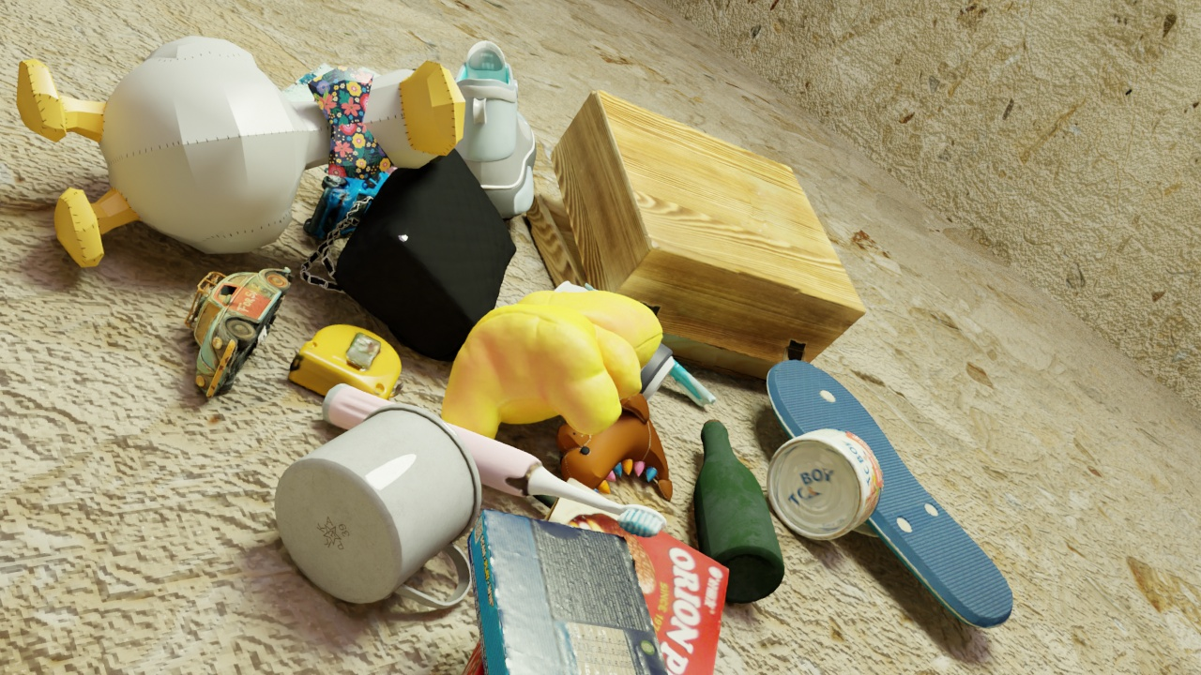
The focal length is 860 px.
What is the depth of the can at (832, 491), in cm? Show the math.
Endpoints: (766, 484), (883, 484)
Physical span ≈ 9.5 cm
Span in pixels = 883 - 766 = 117 px
Distance = focal length * physical span / span in pixels = 860 * 9.5 / 117 = 69.8 cm
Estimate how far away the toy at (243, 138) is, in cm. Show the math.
Endpoints: (30, 130), (460, 91)
Physical span ≈ 29.5 cm
Span in pixels = sqrt((460 - 30)^2 + (130 - 91)^2) = 432 px
Distance = focal length * physical span / span in pixels = 860 * 29.5 / 432 = 58.7 cm
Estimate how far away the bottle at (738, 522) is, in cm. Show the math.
Endpoints: (705, 422), (755, 601)
Physical span ≈ 14.0 cm
Span in pixels = sqrt((755 - 705)^2 + (601 - 422)^2) = 186 px
Distance = focal length * physical span / span in pixels = 860 * 14.0 / 186 = 64.7 cm
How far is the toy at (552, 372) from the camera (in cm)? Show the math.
Endpoints: (453, 362), (648, 362)
Physical span ≈ 13.5 cm
Span in pixels = 648 - 453 = 195 px
Distance = focal length * physical span / span in pixels = 860 * 13.5 / 195 = 59.5 cm
